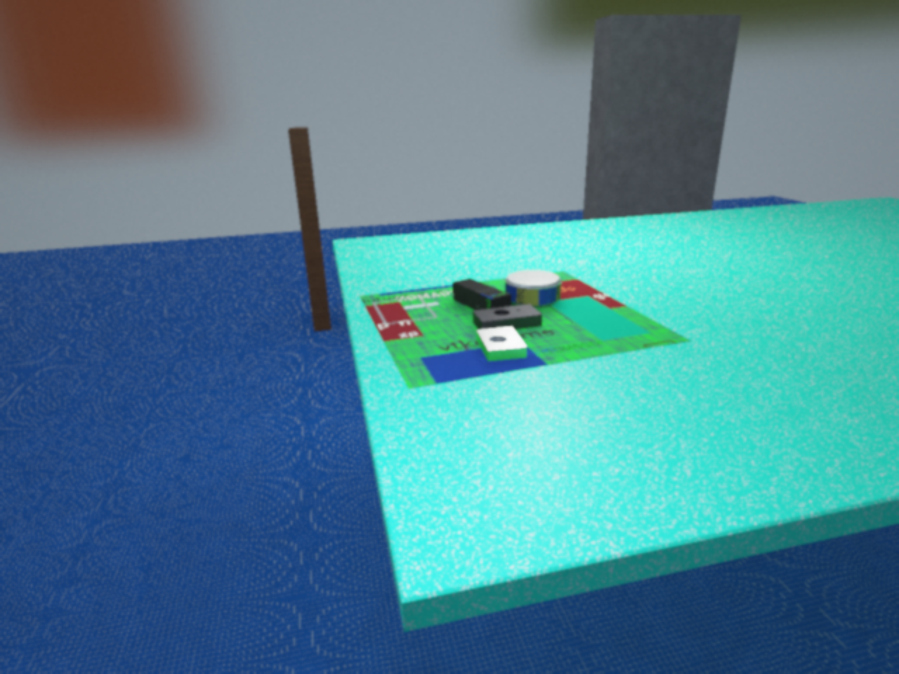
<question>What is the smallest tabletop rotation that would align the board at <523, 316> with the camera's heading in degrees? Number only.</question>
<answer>76</answer>
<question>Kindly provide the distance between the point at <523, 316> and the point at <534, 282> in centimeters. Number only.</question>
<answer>10</answer>
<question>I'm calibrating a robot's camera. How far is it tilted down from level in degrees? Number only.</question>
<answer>23</answer>
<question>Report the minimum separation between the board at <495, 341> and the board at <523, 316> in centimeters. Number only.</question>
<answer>2</answer>
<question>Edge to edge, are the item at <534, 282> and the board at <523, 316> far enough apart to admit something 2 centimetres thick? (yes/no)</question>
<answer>Yes.</answer>
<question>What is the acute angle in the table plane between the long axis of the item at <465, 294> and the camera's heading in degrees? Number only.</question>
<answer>33</answer>
